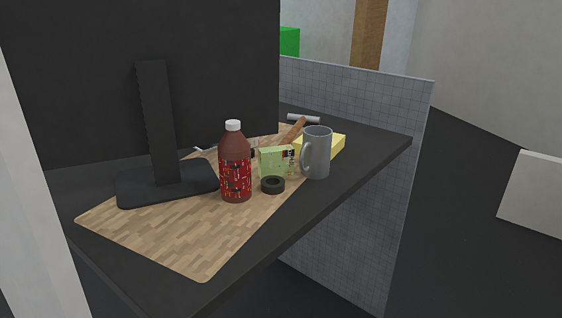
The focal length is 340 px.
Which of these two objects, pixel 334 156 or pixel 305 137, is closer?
pixel 305 137

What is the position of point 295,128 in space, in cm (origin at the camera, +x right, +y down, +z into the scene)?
(4.6, -9.2, 105.1)

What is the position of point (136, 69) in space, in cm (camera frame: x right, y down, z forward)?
(-27.2, -16.8, 64.8)

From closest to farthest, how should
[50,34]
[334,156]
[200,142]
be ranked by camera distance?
1. [50,34]
2. [200,142]
3. [334,156]

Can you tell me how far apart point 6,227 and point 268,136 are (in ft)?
2.434

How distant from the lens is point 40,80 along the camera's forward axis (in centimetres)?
61.5

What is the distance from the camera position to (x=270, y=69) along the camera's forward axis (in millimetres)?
787

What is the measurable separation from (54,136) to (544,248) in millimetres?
2376

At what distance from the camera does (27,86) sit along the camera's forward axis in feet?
2.003

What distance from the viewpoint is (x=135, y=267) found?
56.4cm

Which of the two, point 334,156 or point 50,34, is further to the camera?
point 334,156

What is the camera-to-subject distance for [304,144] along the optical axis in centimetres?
77.5

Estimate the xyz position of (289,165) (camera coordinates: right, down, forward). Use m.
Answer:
(0.020, 0.015, 0.829)

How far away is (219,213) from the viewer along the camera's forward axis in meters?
0.698

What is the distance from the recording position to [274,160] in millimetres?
809

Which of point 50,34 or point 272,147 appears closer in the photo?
point 50,34

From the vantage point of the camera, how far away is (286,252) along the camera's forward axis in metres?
1.772

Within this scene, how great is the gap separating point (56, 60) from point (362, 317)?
147.5cm

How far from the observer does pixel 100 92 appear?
663 millimetres

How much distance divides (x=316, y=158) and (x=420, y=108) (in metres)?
0.482

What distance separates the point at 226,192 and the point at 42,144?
36.2cm

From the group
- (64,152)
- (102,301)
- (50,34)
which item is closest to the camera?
(50,34)

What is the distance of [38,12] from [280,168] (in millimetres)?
543
